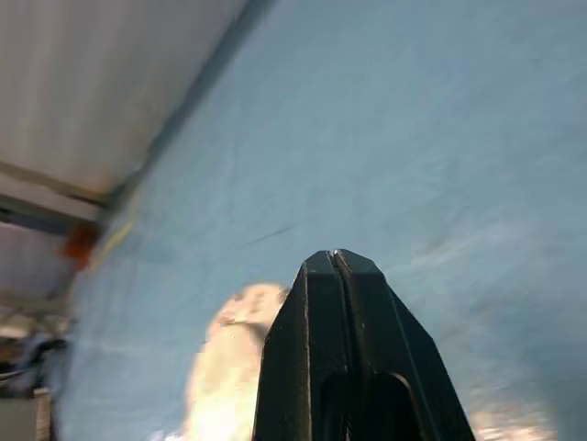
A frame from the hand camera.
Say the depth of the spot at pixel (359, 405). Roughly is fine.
6 centimeters.
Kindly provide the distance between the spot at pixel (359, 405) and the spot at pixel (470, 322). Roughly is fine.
11 centimeters.
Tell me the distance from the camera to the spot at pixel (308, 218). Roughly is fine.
26 centimeters.
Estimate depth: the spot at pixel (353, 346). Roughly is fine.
7 centimeters.
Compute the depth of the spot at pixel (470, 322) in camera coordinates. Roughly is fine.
15 centimeters.
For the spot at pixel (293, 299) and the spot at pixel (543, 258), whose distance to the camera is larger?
The spot at pixel (543, 258).
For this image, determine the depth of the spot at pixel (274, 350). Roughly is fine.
7 centimeters.
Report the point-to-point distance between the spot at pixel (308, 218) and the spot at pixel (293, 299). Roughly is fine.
19 centimeters.
